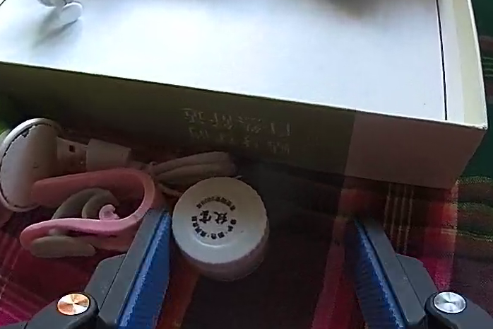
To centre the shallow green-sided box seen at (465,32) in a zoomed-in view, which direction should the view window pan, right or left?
right
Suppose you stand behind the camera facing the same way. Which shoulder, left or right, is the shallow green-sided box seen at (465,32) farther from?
left
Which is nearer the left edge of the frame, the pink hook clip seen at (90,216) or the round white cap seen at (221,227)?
the pink hook clip
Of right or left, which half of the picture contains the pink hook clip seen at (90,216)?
left
